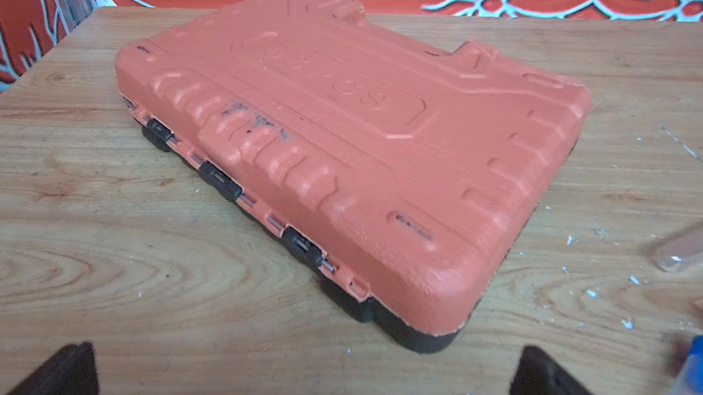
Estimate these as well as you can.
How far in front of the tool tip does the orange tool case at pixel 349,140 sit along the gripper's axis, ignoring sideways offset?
roughly 4.9 inches
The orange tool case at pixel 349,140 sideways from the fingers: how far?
0.8 inches to the right
